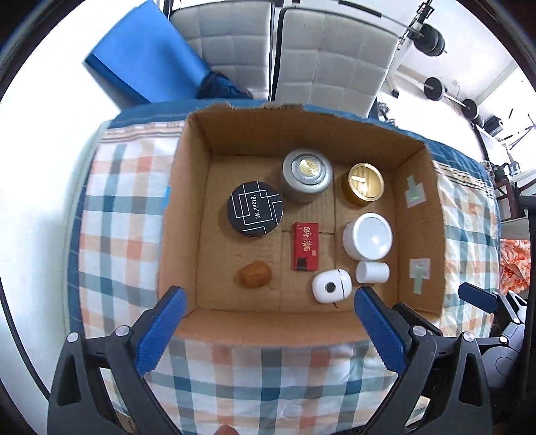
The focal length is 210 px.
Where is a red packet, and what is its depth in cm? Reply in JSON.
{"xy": [306, 233], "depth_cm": 28.7}
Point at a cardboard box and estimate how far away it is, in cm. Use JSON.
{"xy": [227, 147], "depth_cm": 28.7}
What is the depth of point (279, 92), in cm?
62.8
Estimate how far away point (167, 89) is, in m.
0.472
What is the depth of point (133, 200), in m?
0.288
